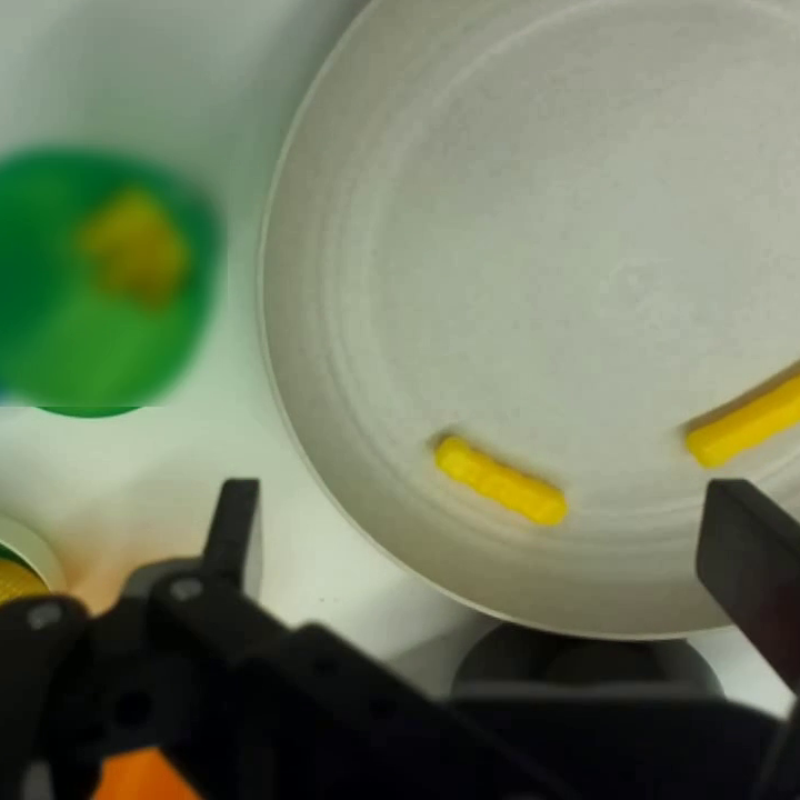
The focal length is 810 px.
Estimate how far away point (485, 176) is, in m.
0.27
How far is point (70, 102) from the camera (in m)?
0.28
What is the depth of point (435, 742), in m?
0.08
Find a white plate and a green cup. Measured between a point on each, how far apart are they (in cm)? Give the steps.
White plate: at (633, 198), depth ≈ 26.9 cm
Green cup: at (80, 348), depth ≈ 26.3 cm
Difference in the image plane ≈ 18.7 cm
Depth difference = 26.9 - 26.3 = 0.6 cm
Distance = sqrt(difference in the image plane^2 + depth difference^2) = sqrt(18.7^2 + 0.6^2) = 18.7 cm
